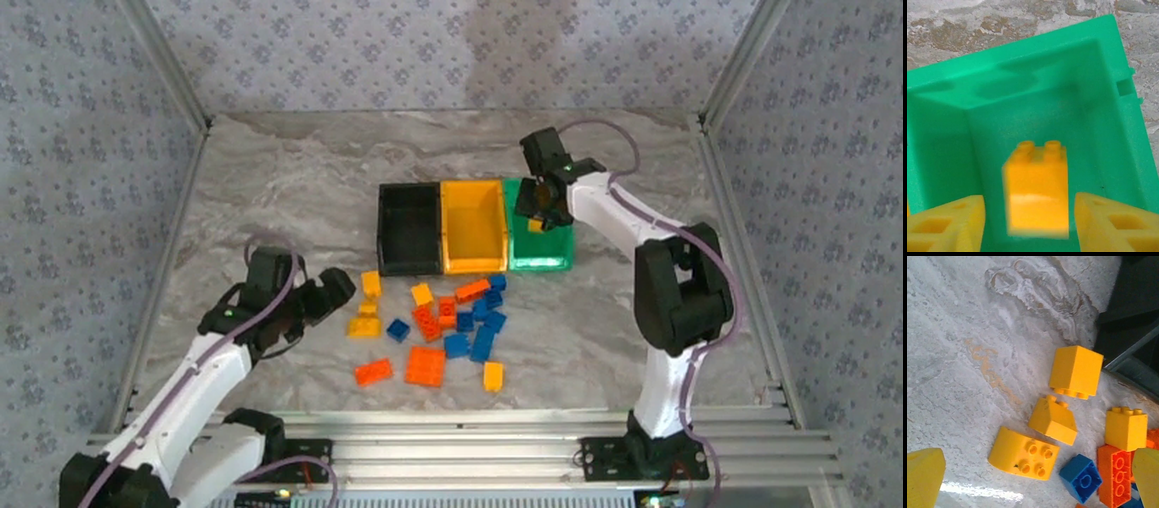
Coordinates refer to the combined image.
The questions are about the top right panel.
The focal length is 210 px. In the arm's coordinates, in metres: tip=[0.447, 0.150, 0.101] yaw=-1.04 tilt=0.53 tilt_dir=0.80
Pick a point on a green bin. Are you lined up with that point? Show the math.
Green bin: pixel (1016, 79)
Spot straight below the gripper: (1043, 175)
Error right in the image ≈ -0.011 m
Error up in the image ≈ 0.067 m
Image right, in the arm's axes = (cos(yaw), sin(yaw)) = (cos(-1.04), sin(-1.04)) = (0.506, -0.862)
Image up, in the arm's axes = (-sin(yaw), cos(yaw)) = (0.862, 0.506)
Move = error right × image right + error up × image up = -0.011 × (0.506, -0.862) + 0.067 × (0.862, 0.506) = (0.052, 0.043) m
Target = tip + move = (0.447, 0.150) + (0.052, 0.043) = (0.499, 0.193) m
Distance to move = √(0.052² + 0.043²) = 0.067 m
Lined up (within 0.02 m)? 0.067 ≥ 0.02, so no
